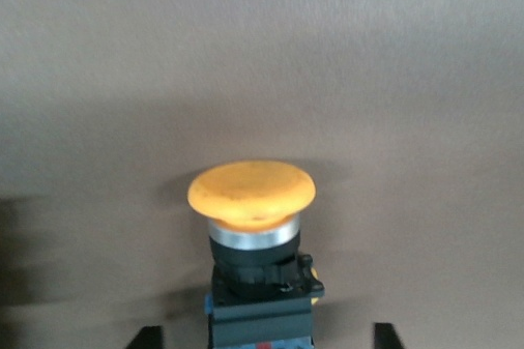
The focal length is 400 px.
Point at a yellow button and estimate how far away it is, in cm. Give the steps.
Pixel: (246, 196)
Opposite edges: (187, 196), (314, 196)
Span in pixels = 314 - 187 = 127 px
Real span ≈ 3.8 cm
Depth = focal length * real span / span in pixels = 400 * 3.8 / 127 = 12.0 cm
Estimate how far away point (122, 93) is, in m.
0.127
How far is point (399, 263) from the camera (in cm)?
16.7
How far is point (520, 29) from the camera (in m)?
0.146
